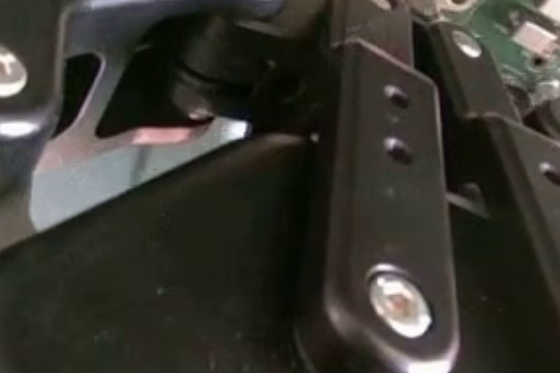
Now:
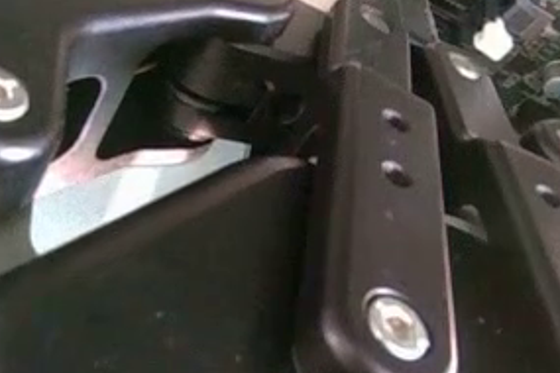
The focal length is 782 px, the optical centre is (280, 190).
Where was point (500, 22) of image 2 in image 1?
hidden
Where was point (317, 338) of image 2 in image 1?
on the gripper
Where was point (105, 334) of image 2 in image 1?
on the gripper
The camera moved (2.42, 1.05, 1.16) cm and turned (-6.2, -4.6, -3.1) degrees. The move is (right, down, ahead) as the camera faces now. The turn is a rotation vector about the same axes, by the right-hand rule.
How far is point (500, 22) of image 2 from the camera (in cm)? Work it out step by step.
In image 1: hidden, so can't triangulate
Estimated depth ≈ 18.4 cm
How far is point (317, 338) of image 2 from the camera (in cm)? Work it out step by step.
In image 1: it moves with the camera, so can't triangulate
Estimated depth ≈ 7.2 cm
